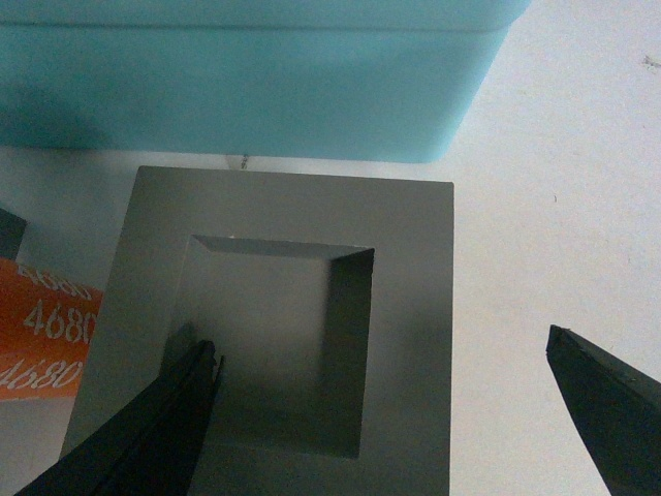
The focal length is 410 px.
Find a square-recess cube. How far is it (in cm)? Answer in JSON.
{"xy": [413, 311], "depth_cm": 9.9}
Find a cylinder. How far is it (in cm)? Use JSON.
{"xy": [46, 342], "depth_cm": 13.0}
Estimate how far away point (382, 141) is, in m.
0.183
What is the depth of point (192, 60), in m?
0.138
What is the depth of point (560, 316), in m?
0.176
